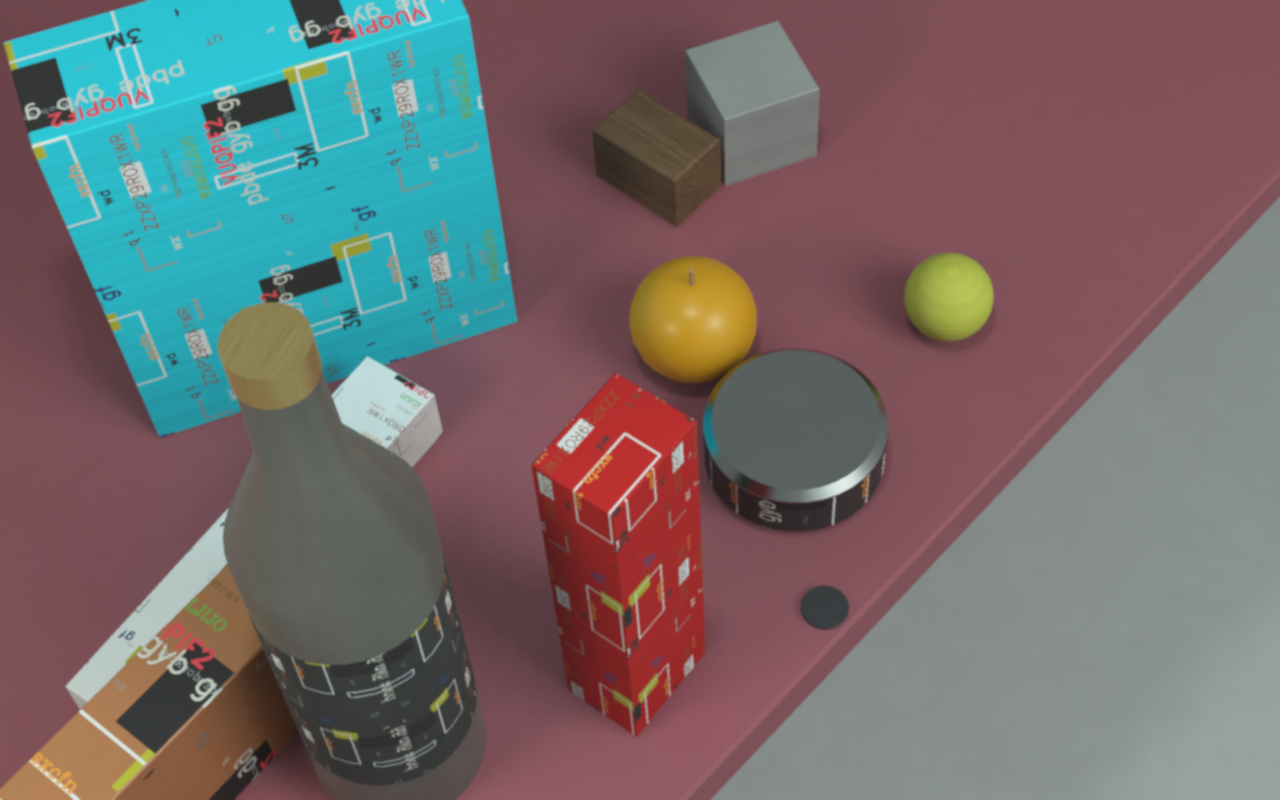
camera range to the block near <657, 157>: 102.1 cm.
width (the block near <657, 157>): 6.7 cm.
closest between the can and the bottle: The bottle.
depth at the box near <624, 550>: 75.7 cm.
